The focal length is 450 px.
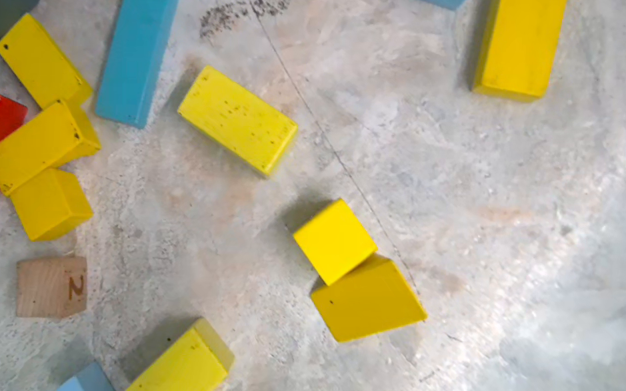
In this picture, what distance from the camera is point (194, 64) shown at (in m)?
0.258

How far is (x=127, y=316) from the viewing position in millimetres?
248

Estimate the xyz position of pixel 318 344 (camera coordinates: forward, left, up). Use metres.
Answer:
(0.253, 0.000, -0.076)

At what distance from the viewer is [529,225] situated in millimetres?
263

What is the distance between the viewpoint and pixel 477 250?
261 millimetres

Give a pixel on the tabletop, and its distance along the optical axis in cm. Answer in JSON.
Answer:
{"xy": [553, 283], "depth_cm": 26.1}

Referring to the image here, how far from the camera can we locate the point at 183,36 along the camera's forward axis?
25.8cm

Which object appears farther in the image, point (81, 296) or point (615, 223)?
point (615, 223)

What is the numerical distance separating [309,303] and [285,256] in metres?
0.027

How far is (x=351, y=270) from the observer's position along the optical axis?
238 mm

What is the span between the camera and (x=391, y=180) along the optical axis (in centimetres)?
26.1

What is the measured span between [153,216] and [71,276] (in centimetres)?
5.6

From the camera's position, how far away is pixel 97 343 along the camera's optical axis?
24.6 cm

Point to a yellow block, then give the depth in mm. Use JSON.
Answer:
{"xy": [369, 300], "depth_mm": 230}

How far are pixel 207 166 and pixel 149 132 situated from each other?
0.041m

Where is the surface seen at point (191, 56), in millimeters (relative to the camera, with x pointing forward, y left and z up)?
(258, 73, 78)

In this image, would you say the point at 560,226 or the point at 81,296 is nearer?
the point at 81,296

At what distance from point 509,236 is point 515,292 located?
2.7cm
